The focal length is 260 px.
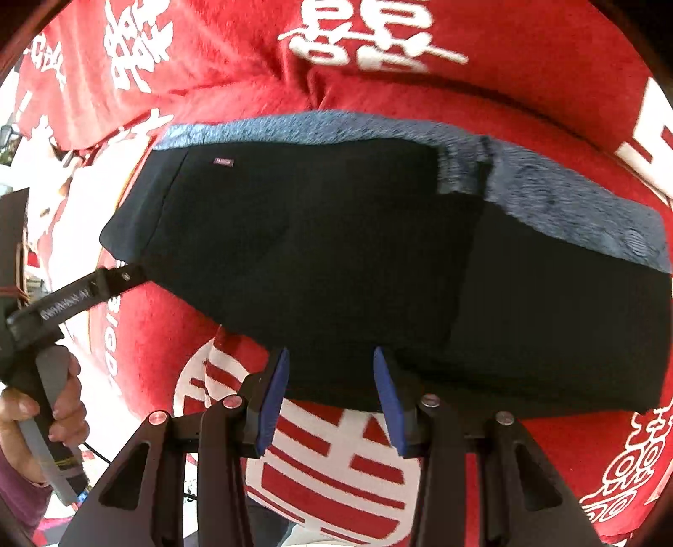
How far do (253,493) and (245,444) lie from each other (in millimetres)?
212

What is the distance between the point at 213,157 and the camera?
0.216 m

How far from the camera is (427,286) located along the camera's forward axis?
0.148 meters

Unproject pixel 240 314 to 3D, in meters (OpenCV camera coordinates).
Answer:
(-0.070, 0.022, 0.195)

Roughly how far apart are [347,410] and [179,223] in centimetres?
22.3

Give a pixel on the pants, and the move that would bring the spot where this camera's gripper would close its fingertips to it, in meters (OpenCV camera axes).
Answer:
[315,231], offset (-0.011, -0.074, 0.045)

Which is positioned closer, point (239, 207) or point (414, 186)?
point (414, 186)

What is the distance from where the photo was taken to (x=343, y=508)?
150 millimetres

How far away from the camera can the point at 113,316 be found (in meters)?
0.250

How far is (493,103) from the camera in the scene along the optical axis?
6.46 inches

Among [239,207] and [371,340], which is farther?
[239,207]

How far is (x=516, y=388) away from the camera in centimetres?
12.4

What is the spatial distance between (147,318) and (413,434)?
277mm

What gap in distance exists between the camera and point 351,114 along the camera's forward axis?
17.3cm

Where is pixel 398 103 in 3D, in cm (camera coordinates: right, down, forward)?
(6.6, -17.8, 20.0)

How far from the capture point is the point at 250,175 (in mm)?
204

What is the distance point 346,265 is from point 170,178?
22.1 centimetres

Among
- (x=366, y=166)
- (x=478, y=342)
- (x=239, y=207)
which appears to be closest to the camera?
(x=478, y=342)
